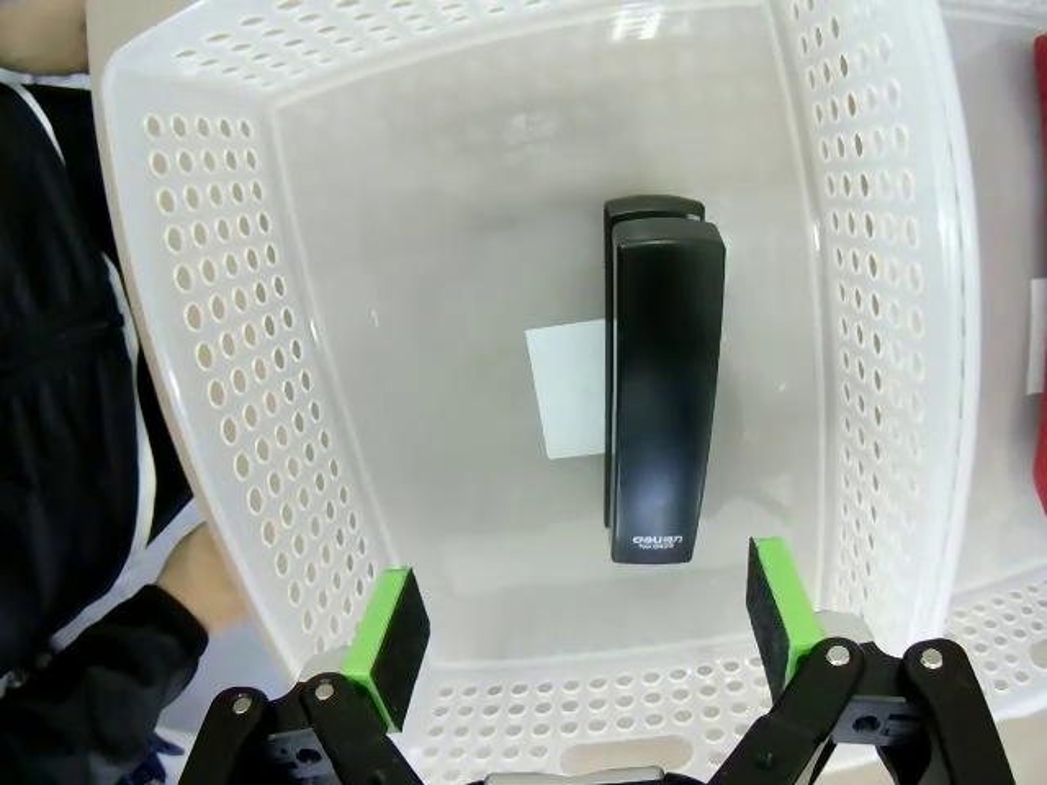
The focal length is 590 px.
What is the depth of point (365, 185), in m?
0.194
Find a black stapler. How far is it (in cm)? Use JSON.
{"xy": [663, 401], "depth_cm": 16.2}
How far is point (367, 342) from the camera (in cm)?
21.4
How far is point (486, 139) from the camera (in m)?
0.186
